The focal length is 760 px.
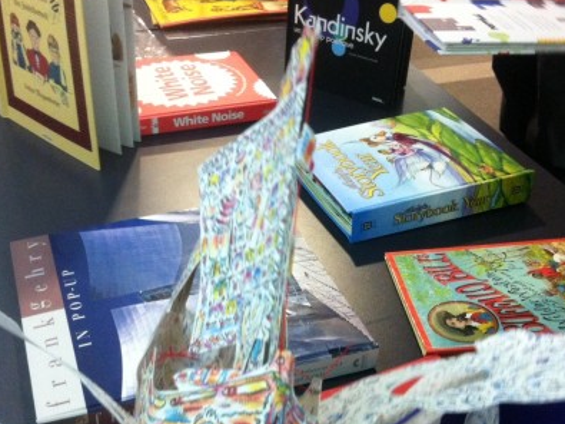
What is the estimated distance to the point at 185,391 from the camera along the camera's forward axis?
390mm

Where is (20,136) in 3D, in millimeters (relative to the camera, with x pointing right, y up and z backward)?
(-388, 111, -1115)

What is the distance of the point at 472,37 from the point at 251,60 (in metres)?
0.59

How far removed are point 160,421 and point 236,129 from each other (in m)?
0.81

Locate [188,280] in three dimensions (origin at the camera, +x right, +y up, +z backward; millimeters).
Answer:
(-56, -41, -448)

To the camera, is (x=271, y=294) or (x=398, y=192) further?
(x=398, y=192)

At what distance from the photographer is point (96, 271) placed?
814mm

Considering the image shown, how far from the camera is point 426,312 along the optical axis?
31.1 inches

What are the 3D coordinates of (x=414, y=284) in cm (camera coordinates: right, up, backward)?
(14, -8, -83)

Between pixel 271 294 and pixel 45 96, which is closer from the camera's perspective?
pixel 271 294

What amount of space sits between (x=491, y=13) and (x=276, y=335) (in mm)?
676

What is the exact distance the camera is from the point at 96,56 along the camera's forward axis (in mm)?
1003

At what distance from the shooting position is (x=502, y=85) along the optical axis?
91.3 inches

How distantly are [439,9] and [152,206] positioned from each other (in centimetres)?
43

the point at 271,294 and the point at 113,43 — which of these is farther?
the point at 113,43

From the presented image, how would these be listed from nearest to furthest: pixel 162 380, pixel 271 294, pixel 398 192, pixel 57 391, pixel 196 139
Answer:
pixel 271 294
pixel 162 380
pixel 57 391
pixel 398 192
pixel 196 139

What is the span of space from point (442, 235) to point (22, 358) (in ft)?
1.69

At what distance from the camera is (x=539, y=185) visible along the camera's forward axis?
1.06 m

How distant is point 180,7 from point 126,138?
0.49 meters

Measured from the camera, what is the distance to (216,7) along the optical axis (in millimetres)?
1501

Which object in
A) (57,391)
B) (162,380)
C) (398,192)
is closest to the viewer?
(162,380)

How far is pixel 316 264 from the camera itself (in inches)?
33.7

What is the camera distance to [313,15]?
117cm
